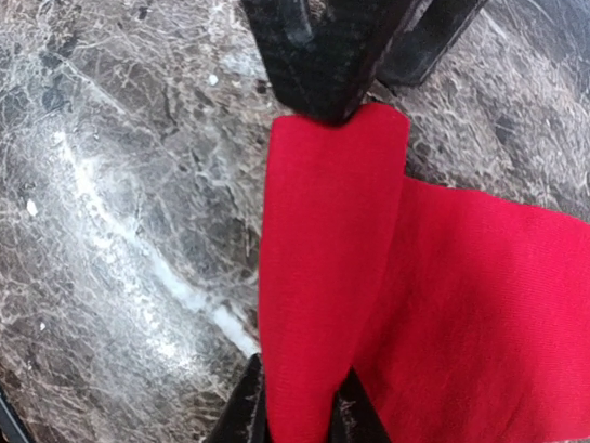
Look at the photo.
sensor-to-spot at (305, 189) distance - 0.069 meters
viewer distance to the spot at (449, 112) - 0.104 meters
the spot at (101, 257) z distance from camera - 0.089 meters
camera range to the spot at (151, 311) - 0.090 meters
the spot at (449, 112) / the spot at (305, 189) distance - 0.063 meters
